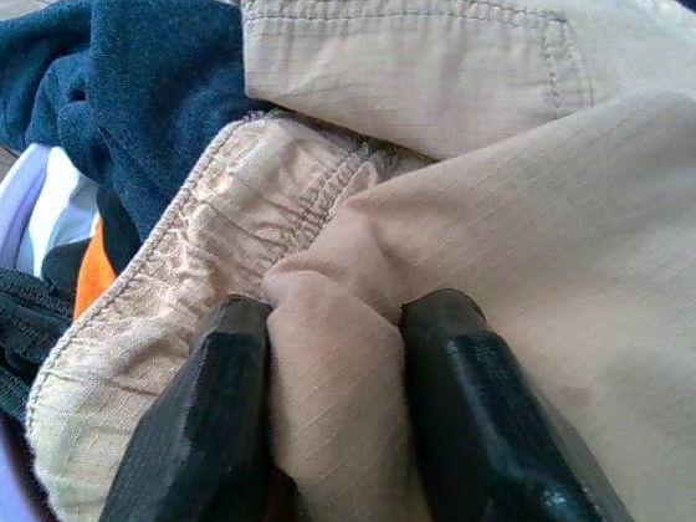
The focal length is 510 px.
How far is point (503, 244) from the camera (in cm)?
10.0
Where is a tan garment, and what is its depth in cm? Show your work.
Pixel: (269, 182)
Opposite edges: (34, 469), (335, 133)
Apparent span = sqrt((335 - 34)**2 + (469 - 133)**2) = 451 px
Real span ~ 9.1 cm
Distance = focal length * real span / apparent span = 510 * 9.1 / 451 = 10.3 cm
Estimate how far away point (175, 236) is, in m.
0.107
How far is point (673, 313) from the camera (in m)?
0.095
